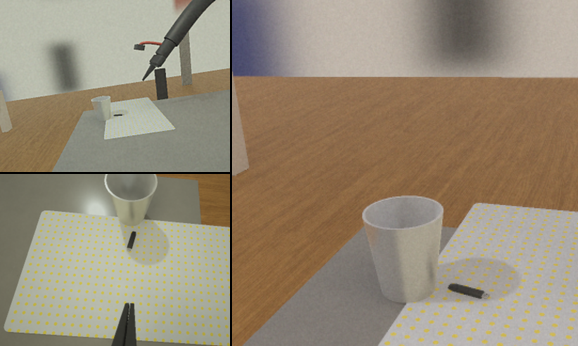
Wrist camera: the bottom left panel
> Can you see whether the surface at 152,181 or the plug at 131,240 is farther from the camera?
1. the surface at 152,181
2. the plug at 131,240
2.
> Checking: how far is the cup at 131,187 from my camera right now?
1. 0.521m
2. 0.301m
2.
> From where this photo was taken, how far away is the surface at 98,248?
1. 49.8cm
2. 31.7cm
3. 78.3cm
2.
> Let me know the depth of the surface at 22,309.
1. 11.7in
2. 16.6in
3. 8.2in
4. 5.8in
1.
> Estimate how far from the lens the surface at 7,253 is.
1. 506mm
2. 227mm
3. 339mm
3.
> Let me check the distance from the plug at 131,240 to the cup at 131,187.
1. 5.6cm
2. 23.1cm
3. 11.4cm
3.
